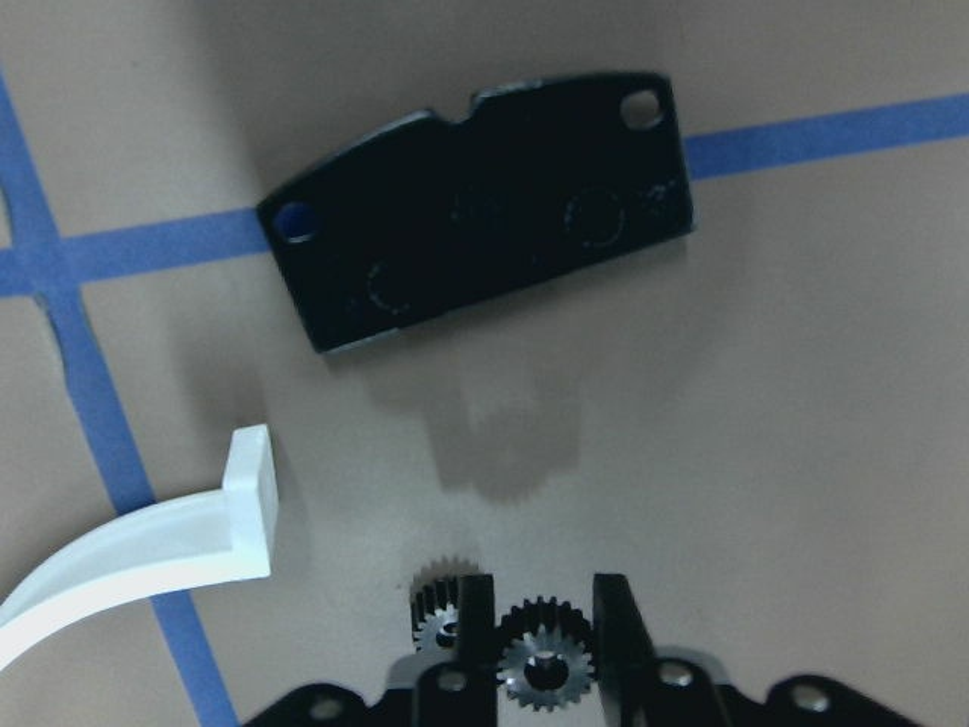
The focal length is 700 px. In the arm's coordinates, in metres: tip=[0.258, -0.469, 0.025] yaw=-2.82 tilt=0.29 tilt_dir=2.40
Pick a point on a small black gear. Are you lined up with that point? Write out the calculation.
Small black gear: at (547, 673)
Spot straight below the gripper: (542, 617)
Gap right in the picture ~ -0.002 m
Gap up in the picture ~ -0.005 m
Picture right, in the arm's axes = (cos(yaw), sin(yaw)) = (cos(-2.82), sin(-2.82)) = (-0.949, -0.316)
Picture up, in the arm's axes = (-sin(yaw), cos(yaw)) = (0.316, -0.949)
Move = gap right * picture right + gap up * picture up = -0.002 * (-0.949, -0.316) + (-0.005) * (0.316, -0.949) = (0.000, 0.005) m
New position = tip + move = (0.258, -0.469) + (0.000, 0.005) = (0.258, -0.464) m
Distance to move = sqrt(0.000**2 + 0.005**2) = 0.005 m
Lined up (within 0.02 m)? 0.005 < 0.02, so yes
